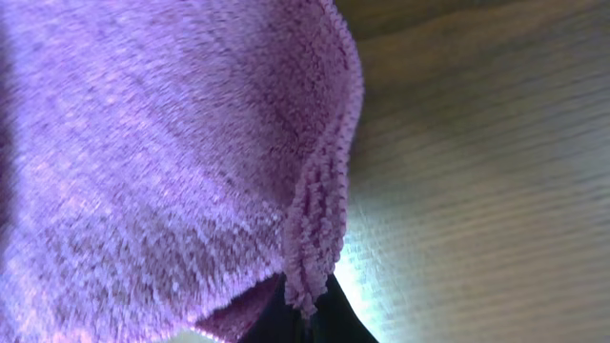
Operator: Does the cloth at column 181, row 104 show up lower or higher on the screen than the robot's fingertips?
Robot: In the photo, the cloth at column 181, row 104 appears higher than the robot's fingertips.
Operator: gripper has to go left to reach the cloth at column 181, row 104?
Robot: yes
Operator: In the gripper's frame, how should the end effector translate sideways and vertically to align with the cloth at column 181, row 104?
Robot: Move 1.7 inches left and 1.8 inches up.
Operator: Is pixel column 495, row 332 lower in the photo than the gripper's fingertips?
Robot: Yes.
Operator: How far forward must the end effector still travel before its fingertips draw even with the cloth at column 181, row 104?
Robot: 1.6 inches or so.
